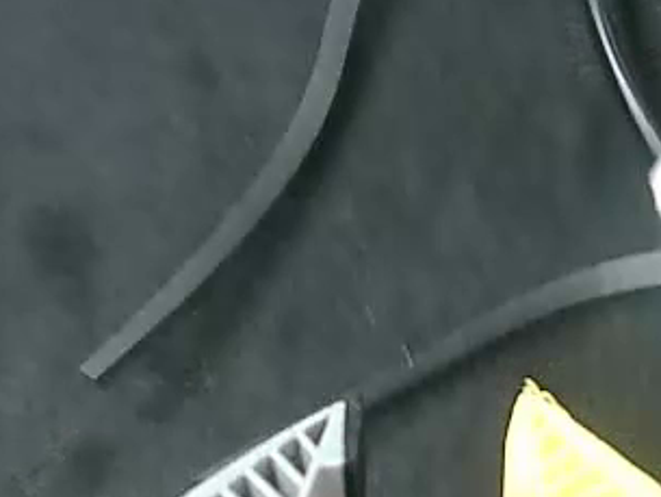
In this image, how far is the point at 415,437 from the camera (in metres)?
0.161

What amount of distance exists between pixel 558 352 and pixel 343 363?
36 millimetres

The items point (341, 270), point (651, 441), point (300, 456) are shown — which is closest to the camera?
point (300, 456)

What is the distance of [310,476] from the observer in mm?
111

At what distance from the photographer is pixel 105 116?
19.4 cm

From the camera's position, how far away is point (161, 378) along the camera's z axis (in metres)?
0.175

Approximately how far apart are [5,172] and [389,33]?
0.078 m

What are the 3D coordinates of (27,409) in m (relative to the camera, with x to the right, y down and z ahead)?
(-0.054, 0.029, 0.180)

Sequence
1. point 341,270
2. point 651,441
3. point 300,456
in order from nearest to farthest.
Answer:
point 300,456 → point 651,441 → point 341,270

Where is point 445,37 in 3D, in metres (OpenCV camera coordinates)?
(0.021, -0.038, 0.179)

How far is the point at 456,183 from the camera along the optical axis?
0.171 meters

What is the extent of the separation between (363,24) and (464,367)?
0.067 meters

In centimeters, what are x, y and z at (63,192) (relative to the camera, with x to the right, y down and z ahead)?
(-5.0, -1.1, 19.1)

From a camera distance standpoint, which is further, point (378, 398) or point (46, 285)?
point (46, 285)

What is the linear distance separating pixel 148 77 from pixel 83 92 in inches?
0.53

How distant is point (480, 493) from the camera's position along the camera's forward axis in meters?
0.155

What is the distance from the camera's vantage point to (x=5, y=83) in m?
0.202

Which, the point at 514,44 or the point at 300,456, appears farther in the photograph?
the point at 514,44

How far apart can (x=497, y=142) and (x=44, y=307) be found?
0.288 ft

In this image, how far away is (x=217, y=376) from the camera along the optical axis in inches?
6.79

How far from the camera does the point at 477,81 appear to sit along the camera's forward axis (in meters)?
0.175

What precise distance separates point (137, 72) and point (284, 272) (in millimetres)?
52
